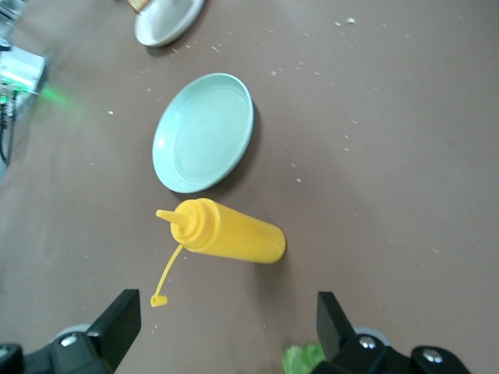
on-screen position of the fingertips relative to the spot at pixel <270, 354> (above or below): above
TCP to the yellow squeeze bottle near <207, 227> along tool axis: 8 cm
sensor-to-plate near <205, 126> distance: 49 cm
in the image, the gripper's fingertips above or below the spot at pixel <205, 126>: below
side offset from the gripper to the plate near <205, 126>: left 6 cm
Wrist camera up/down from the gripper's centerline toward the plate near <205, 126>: up
